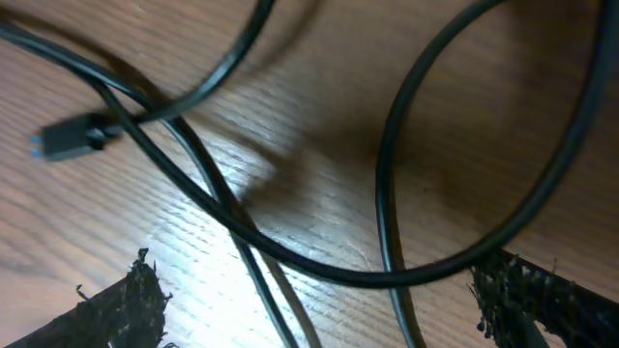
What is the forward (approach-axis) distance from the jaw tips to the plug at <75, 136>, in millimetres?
45
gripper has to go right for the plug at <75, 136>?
No
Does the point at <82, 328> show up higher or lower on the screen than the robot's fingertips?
Lower
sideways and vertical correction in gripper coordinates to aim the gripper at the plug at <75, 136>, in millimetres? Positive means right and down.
(-91, -33)
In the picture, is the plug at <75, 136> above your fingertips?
Yes
